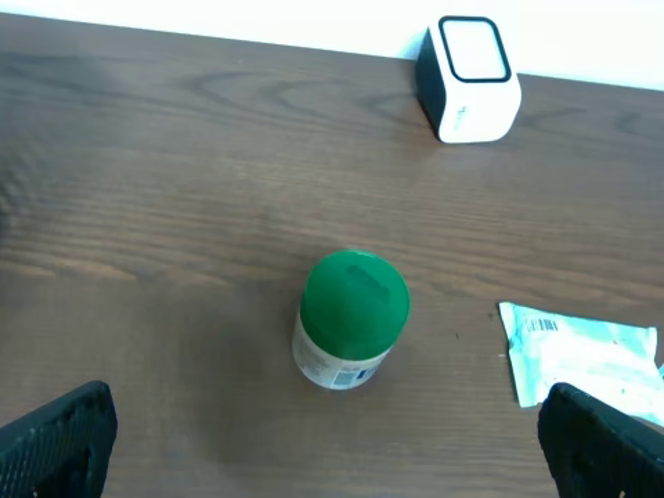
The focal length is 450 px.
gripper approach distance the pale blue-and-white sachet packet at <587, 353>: 0.20m
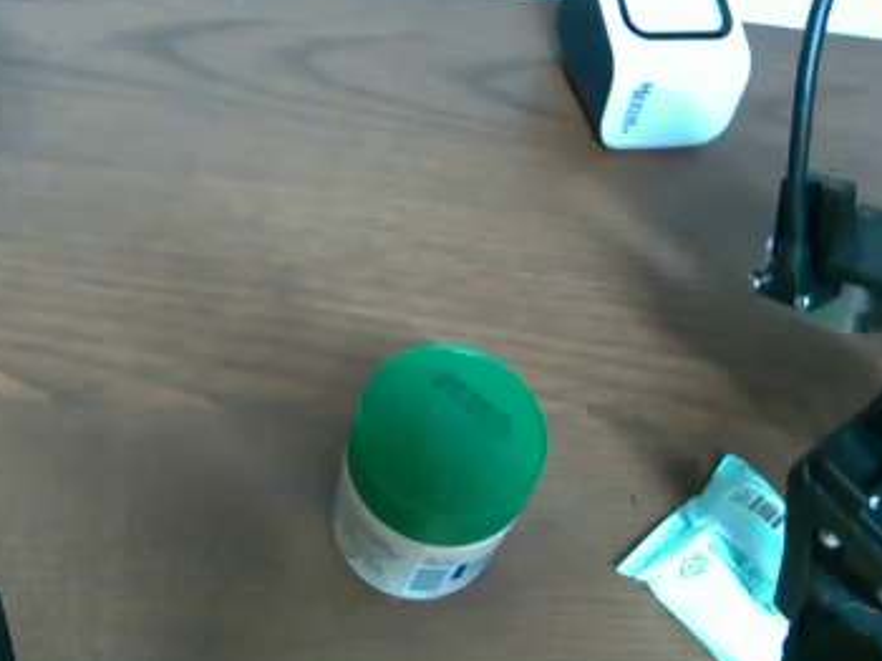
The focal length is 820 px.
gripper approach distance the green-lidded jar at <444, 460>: 0.15m
